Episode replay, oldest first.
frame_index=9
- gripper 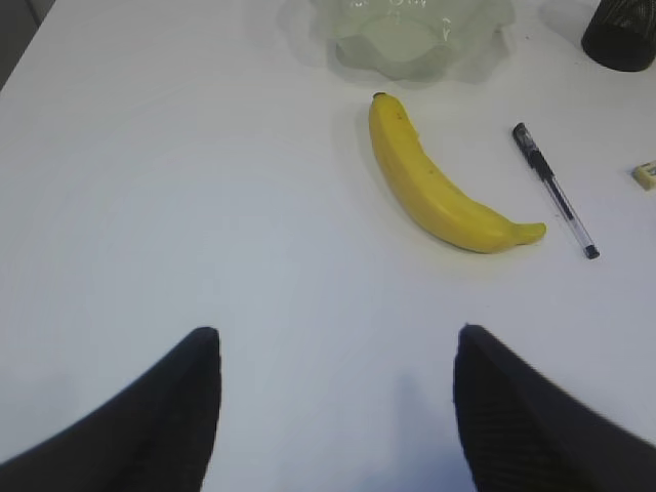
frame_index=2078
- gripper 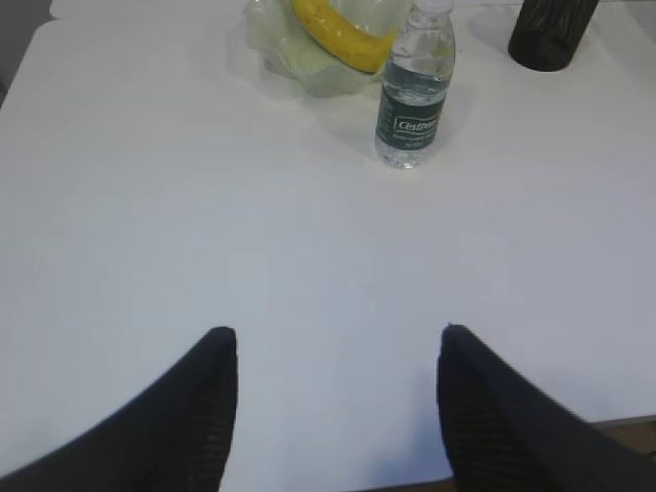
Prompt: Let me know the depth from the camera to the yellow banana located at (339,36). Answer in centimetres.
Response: 60.4 centimeters

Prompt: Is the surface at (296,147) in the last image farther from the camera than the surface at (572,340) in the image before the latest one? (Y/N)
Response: Y

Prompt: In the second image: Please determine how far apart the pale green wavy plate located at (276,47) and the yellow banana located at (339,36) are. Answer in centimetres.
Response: 7.9 centimeters

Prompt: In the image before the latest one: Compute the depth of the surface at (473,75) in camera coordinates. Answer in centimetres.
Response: 53.4 centimeters

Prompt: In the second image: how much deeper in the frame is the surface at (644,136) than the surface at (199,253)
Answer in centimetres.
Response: 9.9 centimeters

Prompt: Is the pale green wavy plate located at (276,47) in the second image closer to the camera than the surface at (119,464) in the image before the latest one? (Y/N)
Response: N

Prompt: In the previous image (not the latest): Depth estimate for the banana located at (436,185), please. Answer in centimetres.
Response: 39.1 centimeters

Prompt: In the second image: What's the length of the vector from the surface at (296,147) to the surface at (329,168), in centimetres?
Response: 4.6 centimeters

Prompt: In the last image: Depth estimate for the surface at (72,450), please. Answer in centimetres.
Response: 7.1 centimeters

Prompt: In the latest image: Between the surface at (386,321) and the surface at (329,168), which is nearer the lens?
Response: The surface at (386,321)

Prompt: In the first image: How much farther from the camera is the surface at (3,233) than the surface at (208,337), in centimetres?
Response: 28.0 centimeters

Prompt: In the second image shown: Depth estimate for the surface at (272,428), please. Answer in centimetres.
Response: 35.4 centimeters

